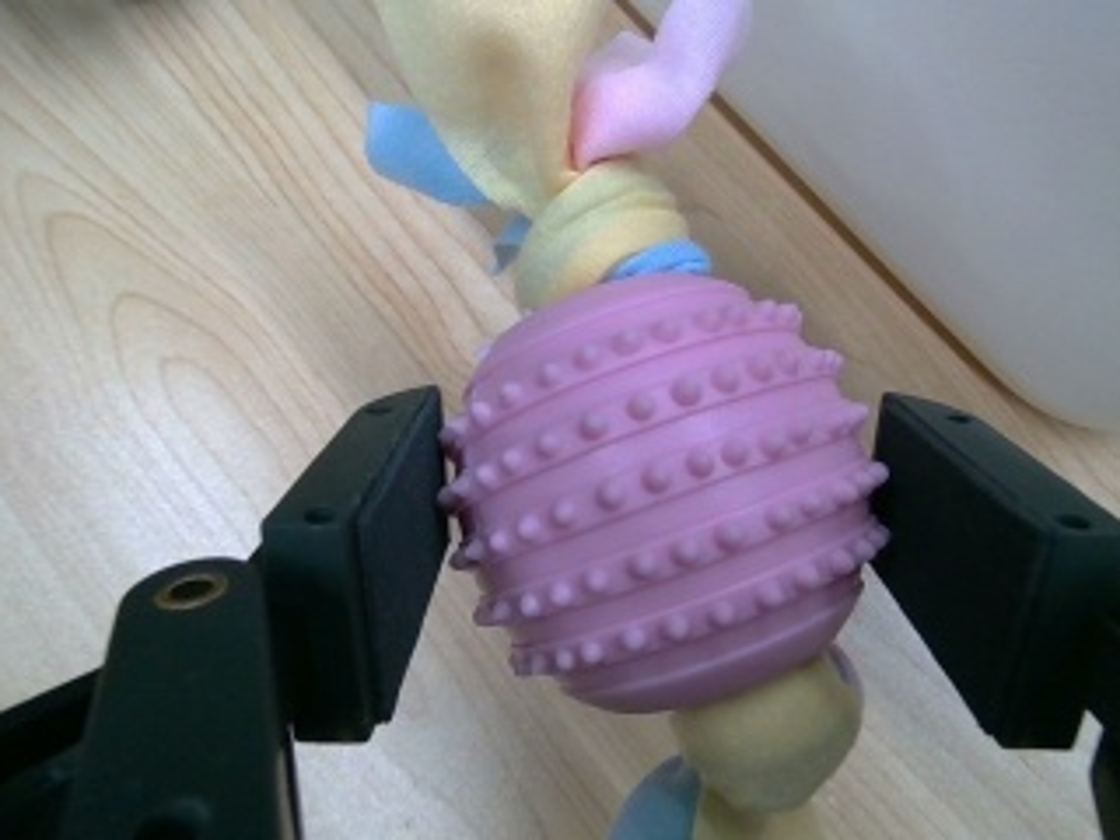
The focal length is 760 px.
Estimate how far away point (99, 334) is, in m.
0.183
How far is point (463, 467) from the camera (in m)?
0.093
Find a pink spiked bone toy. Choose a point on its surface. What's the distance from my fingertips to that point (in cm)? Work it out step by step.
Where the fingertips would meet: at (657, 464), depth ≈ 11.2 cm
Pink spiked bone toy: at (663, 484), depth ≈ 7.8 cm
Forward = object depth - fingertip depth = 7.8 - 11.2 = -3.4 cm
Right of the fingertips ≈ -0.2 cm
Down from the fingertips ≈ 0.0 cm
Total distance = √(forward² + right² + down²) = √((-3.4)² + (-0.2)² + 0.0²) = 3.4 cm
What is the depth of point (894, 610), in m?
0.173
